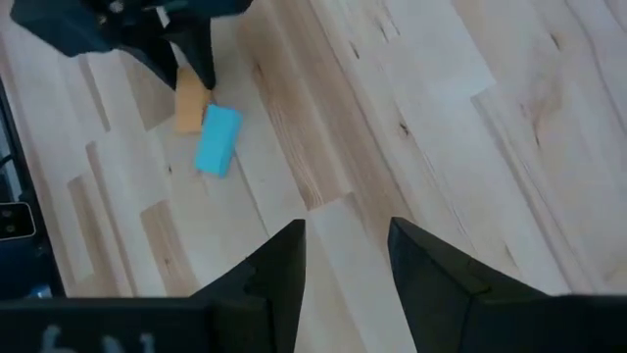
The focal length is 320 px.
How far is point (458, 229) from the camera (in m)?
0.240
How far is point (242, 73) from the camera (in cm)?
29.9
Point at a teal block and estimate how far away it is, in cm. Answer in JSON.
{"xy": [222, 119], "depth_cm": 28.9}
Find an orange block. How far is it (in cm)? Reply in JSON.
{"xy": [192, 93], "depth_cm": 30.0}
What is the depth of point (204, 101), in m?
0.300
